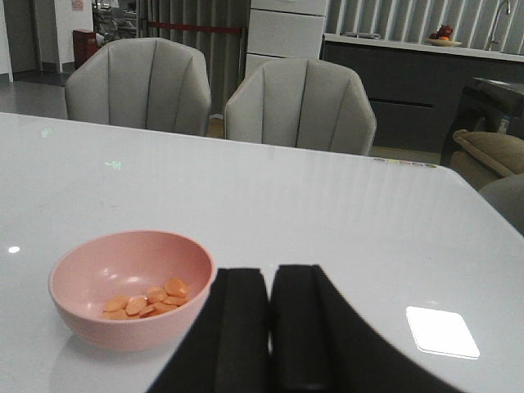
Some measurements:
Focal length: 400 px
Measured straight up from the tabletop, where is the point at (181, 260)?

1.2 inches

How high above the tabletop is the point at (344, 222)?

0.0 inches

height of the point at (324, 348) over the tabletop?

8.0 inches

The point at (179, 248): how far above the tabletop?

1.6 inches

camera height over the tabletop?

10.5 inches

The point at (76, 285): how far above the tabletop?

1.0 inches

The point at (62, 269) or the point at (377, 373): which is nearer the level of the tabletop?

the point at (62, 269)

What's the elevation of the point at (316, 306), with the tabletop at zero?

7.9 inches

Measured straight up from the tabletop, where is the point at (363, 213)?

0.0 inches

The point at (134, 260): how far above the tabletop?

1.1 inches

